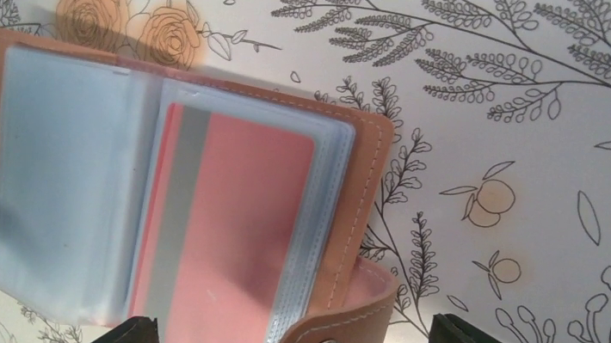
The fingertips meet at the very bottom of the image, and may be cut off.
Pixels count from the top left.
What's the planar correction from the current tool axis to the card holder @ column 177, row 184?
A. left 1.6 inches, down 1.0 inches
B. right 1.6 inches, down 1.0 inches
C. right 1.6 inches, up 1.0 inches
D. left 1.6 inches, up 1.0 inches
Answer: D
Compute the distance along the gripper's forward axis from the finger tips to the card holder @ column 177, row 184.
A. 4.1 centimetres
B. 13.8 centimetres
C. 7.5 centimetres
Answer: A
